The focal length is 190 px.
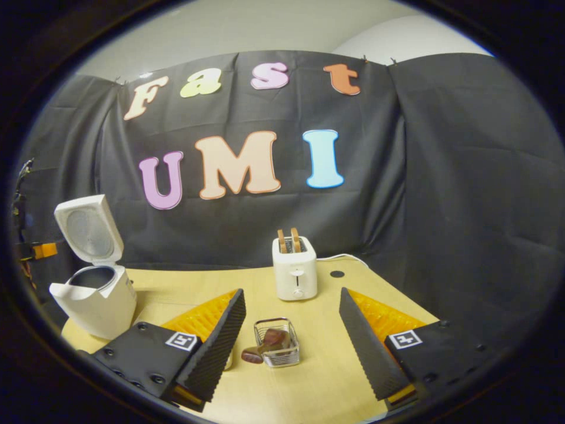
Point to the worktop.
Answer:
[323,377]

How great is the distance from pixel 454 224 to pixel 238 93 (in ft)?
4.027

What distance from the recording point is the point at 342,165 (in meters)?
0.817

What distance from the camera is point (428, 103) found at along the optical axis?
586 mm

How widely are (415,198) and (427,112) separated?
0.535m

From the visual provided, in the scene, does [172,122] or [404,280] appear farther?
[404,280]

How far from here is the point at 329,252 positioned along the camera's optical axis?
0.828m

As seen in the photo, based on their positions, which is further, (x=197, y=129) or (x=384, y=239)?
(x=384, y=239)

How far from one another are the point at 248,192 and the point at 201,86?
0.732 meters

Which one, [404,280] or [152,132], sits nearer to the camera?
[152,132]

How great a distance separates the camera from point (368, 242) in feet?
2.726

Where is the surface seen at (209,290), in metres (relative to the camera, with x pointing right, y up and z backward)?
(-0.271, -0.318, -0.597)

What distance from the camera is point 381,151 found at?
30.96 inches

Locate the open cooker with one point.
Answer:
(97, 291)

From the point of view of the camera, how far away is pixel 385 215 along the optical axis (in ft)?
2.677

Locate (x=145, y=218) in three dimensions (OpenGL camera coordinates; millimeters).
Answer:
(-703, -29, -781)

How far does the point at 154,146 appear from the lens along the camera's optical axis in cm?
74.1

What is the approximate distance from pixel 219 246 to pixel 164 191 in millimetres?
410

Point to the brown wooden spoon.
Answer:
(262, 348)

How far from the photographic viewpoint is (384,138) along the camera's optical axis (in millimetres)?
785

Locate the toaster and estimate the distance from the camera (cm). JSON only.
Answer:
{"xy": [295, 268], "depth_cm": 48.8}
